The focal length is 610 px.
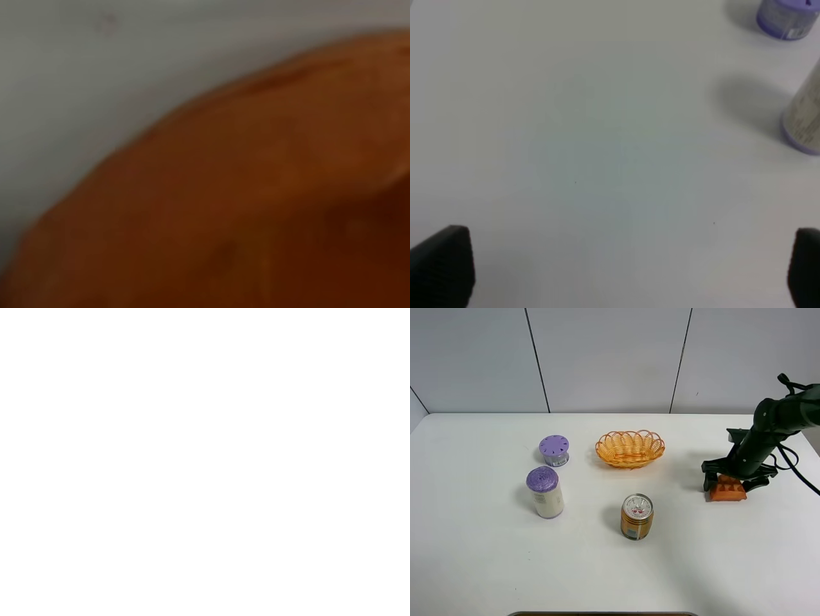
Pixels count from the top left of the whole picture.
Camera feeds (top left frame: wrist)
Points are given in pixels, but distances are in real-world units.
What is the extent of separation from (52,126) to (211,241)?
0.039 meters

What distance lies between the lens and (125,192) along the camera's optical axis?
0.292 feet

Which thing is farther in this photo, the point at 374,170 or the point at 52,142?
the point at 52,142

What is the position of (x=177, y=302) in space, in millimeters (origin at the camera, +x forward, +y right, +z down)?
(83, -4, 19)

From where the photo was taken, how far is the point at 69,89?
103mm

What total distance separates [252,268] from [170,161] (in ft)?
0.061

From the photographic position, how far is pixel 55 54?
10.0 centimetres

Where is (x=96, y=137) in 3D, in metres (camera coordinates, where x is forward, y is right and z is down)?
(0.106, -0.019, -0.003)

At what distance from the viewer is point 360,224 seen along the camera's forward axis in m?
0.084

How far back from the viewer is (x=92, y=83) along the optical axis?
0.102 metres

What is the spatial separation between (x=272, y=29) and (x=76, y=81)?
0.111 feet

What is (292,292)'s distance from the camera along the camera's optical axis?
8.4cm

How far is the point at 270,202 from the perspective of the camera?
0.081 meters

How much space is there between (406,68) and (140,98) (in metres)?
0.043

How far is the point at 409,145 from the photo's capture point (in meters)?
0.080
